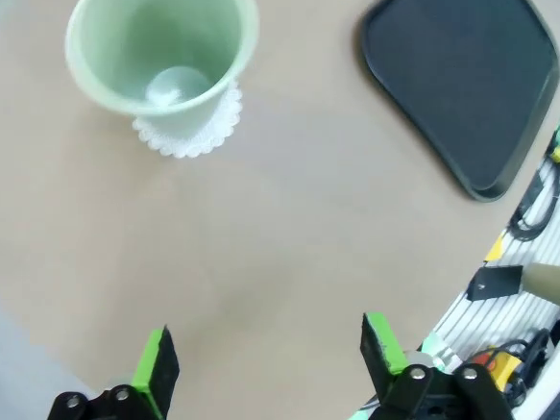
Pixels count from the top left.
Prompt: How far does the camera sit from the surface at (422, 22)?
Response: Its depth is about 34.0 centimetres.

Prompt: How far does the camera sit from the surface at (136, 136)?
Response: Its depth is about 27.6 centimetres.

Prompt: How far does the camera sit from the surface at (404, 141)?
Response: Its depth is about 34.3 centimetres.

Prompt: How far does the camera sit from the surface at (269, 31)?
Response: Its depth is about 30.1 centimetres.

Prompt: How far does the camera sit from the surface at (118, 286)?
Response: Its depth is about 27.6 centimetres.

